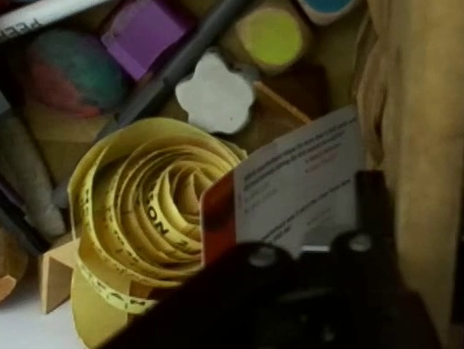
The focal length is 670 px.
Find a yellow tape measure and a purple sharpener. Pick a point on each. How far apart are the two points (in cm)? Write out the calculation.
Yellow tape measure: at (144, 175), depth: about 21.7 cm
Purple sharpener: at (152, 25), depth: about 22.3 cm
Gap in the image plane: about 5.0 cm
Depth gap = 22.3 - 21.7 = 0.6 cm
Straight-line distance = sqrt(gap in the image plane^2 + depth gap^2) = sqrt(5.0^2 + 0.6^2) = 5.0 cm
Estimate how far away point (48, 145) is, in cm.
24.2
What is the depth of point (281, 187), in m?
0.18
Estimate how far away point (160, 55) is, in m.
0.23
